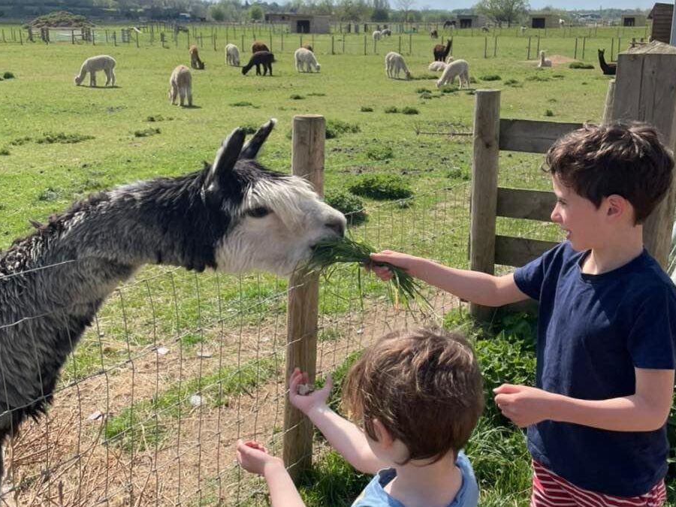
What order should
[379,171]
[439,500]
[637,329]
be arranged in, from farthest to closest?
[379,171], [637,329], [439,500]

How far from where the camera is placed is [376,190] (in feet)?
35.8

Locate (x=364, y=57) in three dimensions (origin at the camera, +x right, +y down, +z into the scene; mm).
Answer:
(1813, -13341, 49432)

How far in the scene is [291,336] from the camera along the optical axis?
3.94 meters

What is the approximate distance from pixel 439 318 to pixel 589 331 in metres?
3.34

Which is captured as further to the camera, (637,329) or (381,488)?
(637,329)

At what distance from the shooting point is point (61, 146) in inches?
618

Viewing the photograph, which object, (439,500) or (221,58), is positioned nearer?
(439,500)

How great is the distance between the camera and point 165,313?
6.67 meters

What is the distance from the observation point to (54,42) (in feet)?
212

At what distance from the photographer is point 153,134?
17695mm

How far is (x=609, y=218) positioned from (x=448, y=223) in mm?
7092

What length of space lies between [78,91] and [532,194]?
87.3 feet

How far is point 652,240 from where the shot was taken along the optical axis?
4.08 meters

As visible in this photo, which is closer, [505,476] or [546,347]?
[546,347]

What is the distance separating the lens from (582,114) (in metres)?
20.6

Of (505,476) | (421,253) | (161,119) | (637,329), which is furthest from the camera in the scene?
(161,119)

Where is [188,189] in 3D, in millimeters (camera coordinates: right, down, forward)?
(-724, -310, 3515)

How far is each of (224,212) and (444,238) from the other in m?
5.33

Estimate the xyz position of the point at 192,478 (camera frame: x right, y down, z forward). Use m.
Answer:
(-0.85, 1.31, 4.22)

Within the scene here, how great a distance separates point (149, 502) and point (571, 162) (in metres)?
2.90

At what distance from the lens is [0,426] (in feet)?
10.4

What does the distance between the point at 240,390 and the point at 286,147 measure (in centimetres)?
1024
